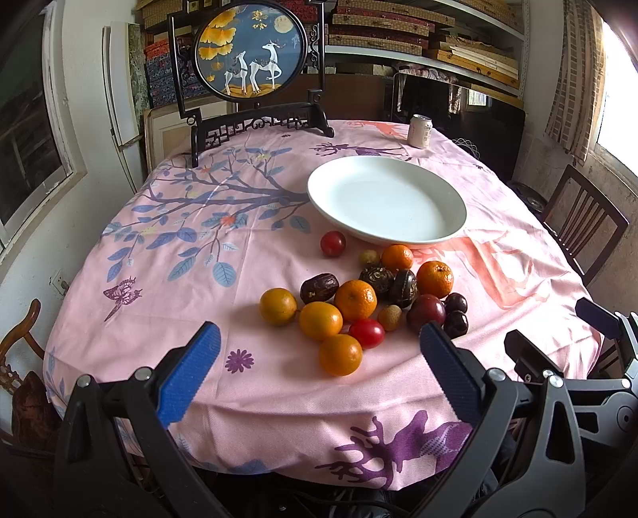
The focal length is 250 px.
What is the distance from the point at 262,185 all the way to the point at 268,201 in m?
0.06

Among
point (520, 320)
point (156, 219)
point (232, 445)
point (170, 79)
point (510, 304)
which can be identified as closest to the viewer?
point (232, 445)

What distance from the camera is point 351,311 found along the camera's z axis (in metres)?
0.22

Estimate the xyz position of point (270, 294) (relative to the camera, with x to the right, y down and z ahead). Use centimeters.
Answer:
(-4.5, 3.9, 22.5)

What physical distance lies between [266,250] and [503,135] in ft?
5.47

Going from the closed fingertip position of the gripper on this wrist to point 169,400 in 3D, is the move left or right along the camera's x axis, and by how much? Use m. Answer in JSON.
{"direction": "left", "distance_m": 0.050}

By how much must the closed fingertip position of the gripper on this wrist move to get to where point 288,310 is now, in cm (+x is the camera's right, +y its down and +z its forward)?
(-2.7, 1.9, 9.0)

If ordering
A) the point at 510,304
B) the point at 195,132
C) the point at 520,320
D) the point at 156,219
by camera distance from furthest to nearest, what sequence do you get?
1. the point at 195,132
2. the point at 156,219
3. the point at 510,304
4. the point at 520,320

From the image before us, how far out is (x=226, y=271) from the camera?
0.919ft

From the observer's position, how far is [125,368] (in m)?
0.17

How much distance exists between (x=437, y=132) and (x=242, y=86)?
26.42 inches

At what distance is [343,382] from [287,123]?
0.66 meters

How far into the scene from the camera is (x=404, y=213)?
35.9 centimetres

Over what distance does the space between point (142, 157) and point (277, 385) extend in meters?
1.70

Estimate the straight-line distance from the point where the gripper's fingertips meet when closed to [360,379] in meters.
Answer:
0.10

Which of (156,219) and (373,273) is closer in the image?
(373,273)

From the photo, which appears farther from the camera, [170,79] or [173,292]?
[170,79]

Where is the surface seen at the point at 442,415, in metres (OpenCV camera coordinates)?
(0.105, 0.140, 0.156)

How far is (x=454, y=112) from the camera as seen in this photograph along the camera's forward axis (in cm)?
108.9

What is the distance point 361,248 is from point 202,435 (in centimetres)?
27.3

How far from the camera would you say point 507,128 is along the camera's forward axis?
107.7cm

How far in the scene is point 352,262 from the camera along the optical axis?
29.4 centimetres

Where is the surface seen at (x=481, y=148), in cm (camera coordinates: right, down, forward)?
(101.2, -65.4, 118.1)

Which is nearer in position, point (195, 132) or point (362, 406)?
point (362, 406)

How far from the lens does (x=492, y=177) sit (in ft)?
1.58

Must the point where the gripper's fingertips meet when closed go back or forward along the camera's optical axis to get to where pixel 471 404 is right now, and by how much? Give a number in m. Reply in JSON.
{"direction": "back", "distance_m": 0.073}

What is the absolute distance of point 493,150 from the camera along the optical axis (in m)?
1.18
